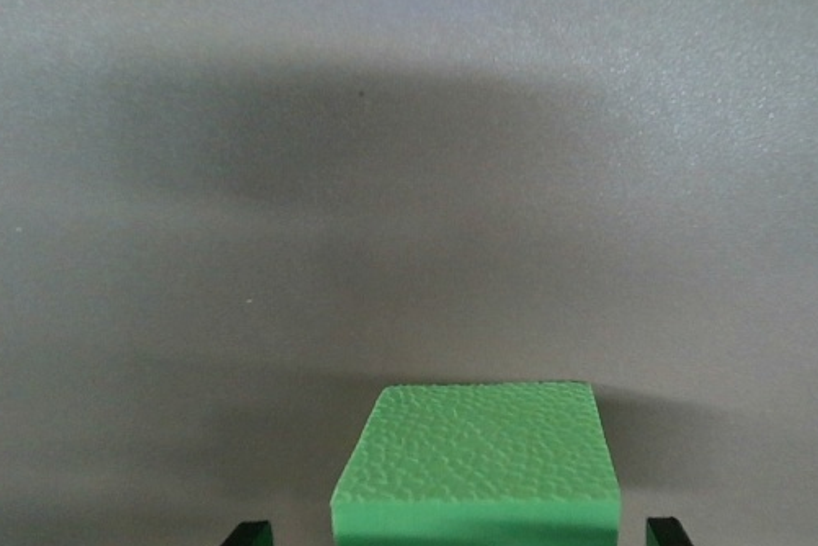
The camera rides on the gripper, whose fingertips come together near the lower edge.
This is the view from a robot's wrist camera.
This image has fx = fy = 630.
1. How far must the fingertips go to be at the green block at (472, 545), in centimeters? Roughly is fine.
3
